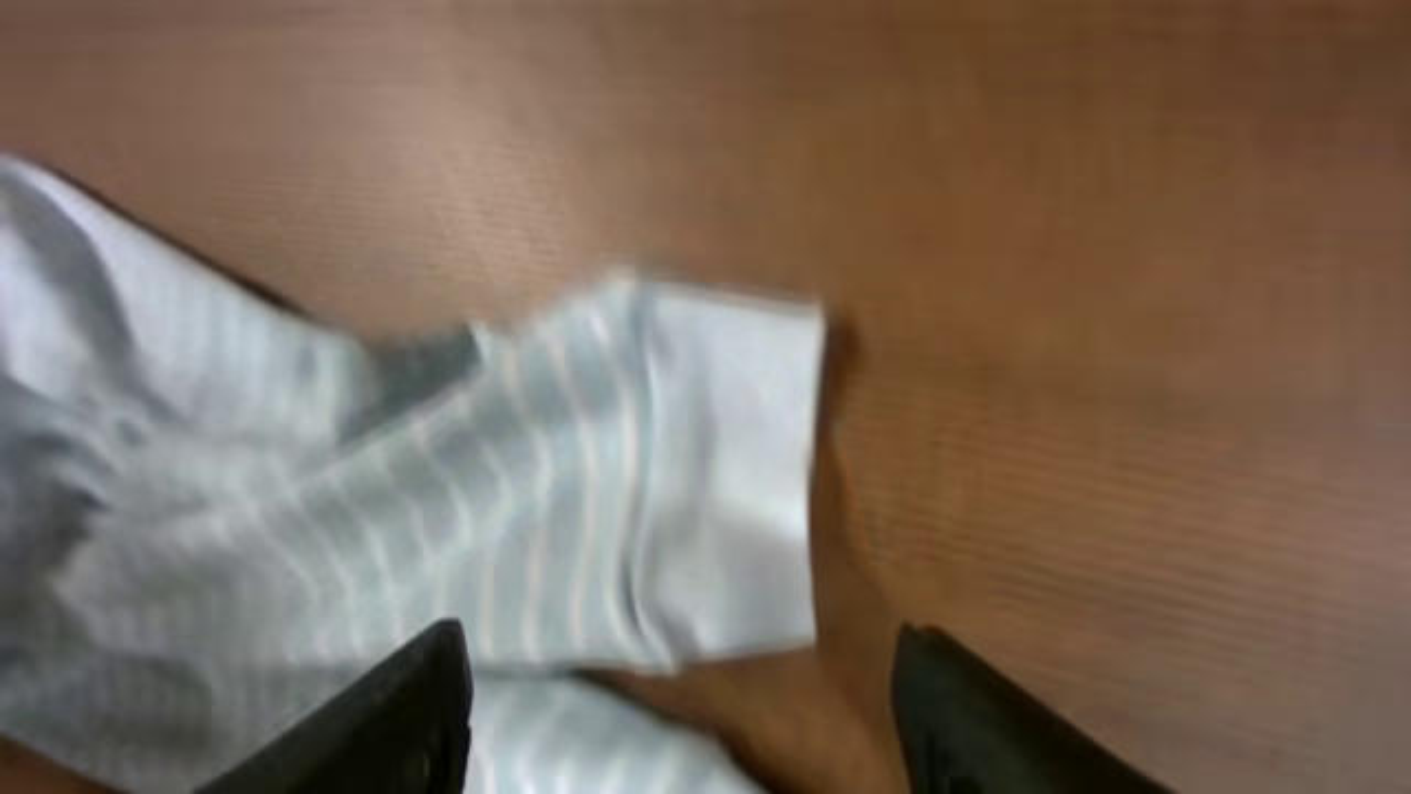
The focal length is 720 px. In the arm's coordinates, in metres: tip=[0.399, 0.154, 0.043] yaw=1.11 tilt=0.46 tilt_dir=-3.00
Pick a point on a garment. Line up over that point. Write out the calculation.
Garment: pixel (292, 488)
Spot straight below the gripper: (769, 554)
Offset right in the picture: about -0.123 m
Offset up in the picture: about 0.006 m
Picture right, in the arm's axes = (cos(yaw), sin(yaw)) = (cos(1.11), sin(1.11)) = (0.445, 0.896)
Picture up, in the arm's axes = (-sin(yaw), cos(yaw)) = (-0.896, 0.445)
Move = offset right * picture right + offset up * picture up = -0.123 * (0.445, 0.896) + 0.006 * (-0.896, 0.445) = (-0.060, -0.108) m
Target = tip + move = (0.399, 0.154) + (-0.060, -0.108) = (0.339, 0.046) m
Length of the move = sqrt((-0.060)^2 + (-0.108)^2) = 0.124 m
Lined up already (within 0.02 m)? 0.124 >= 0.02, so no
